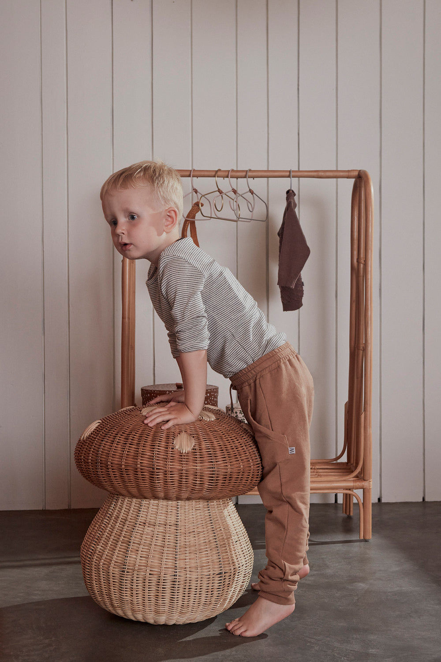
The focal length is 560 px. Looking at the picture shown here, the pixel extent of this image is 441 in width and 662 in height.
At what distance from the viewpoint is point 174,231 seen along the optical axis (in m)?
1.42

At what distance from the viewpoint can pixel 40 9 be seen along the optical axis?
237cm

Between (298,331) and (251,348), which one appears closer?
(251,348)

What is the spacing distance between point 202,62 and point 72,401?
1.57 meters

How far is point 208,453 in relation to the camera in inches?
49.7

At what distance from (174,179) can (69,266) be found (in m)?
1.14

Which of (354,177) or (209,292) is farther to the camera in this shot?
(354,177)

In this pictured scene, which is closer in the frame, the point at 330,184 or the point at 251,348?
the point at 251,348

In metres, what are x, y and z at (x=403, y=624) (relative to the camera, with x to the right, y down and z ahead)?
(0.45, 0.72, 1.37)

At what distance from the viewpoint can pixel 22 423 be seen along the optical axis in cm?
239

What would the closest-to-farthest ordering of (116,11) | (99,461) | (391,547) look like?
(99,461)
(391,547)
(116,11)

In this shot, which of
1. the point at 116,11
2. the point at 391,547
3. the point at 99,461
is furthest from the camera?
the point at 116,11

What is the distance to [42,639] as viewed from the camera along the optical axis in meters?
1.29

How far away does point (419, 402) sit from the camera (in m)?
2.52

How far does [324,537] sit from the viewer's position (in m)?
2.01

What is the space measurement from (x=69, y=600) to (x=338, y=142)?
207 cm

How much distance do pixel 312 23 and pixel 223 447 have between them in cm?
204

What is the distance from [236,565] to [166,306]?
648 millimetres

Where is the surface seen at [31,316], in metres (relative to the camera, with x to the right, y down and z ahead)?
(-0.81, -0.06, 2.39)

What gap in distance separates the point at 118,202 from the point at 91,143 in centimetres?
121

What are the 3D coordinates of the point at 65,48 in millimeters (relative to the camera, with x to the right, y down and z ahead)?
(-664, -1207, 2379)

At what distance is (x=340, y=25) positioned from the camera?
8.09 feet

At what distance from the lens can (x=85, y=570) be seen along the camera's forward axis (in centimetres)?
133
